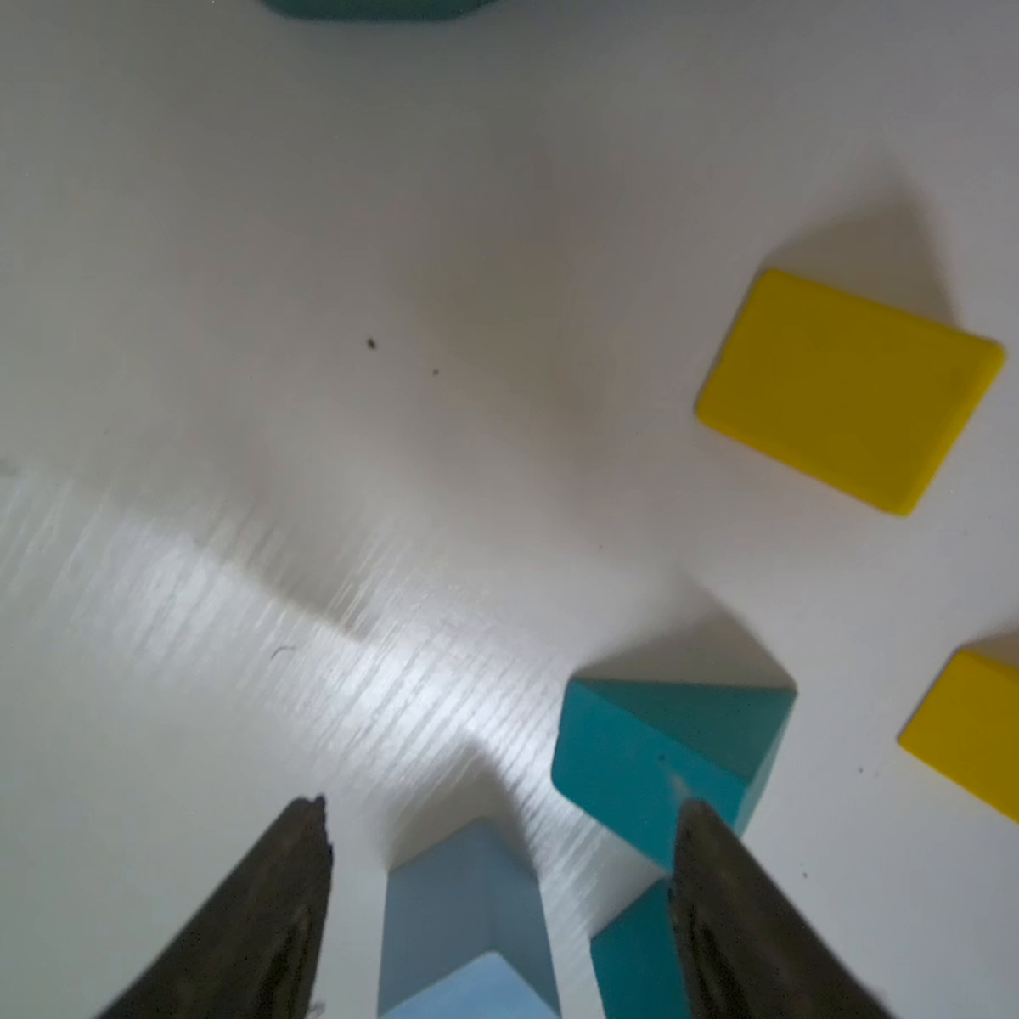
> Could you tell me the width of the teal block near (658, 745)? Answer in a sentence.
It's about 1.8 in across.
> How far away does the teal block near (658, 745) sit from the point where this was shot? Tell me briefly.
4.6 in from the camera.
